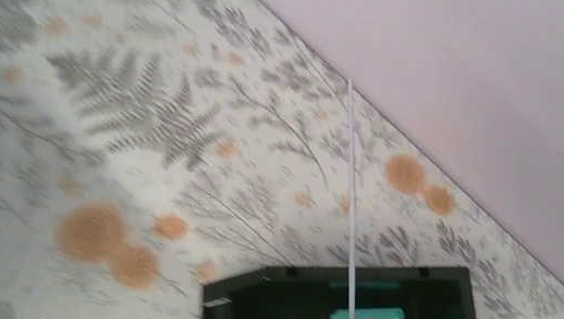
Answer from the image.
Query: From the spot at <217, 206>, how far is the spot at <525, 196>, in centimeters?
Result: roughly 26 cm
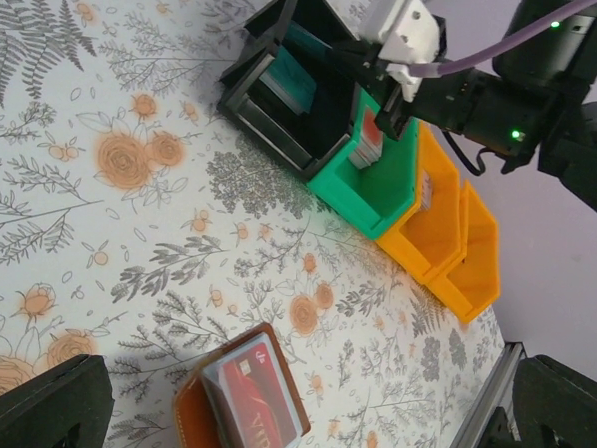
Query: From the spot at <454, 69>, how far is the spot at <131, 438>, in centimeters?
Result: roughly 35 cm
